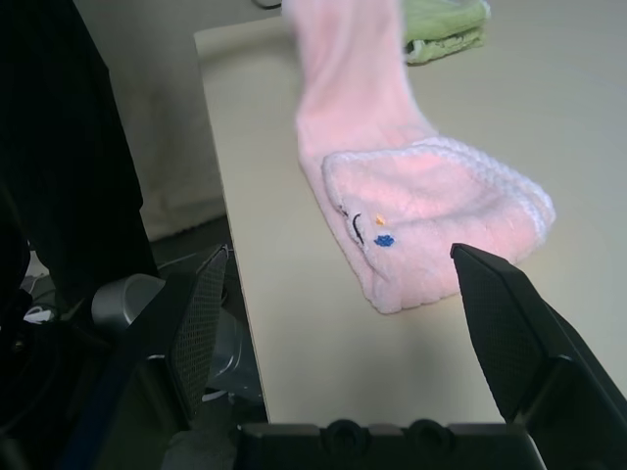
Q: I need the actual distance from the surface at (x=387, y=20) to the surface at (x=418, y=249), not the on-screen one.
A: ~22.5cm.
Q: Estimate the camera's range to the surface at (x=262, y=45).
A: ~55.8cm.
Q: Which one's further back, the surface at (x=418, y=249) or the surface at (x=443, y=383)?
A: The surface at (x=418, y=249).
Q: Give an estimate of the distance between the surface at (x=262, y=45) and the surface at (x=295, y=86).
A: ~15.3cm.
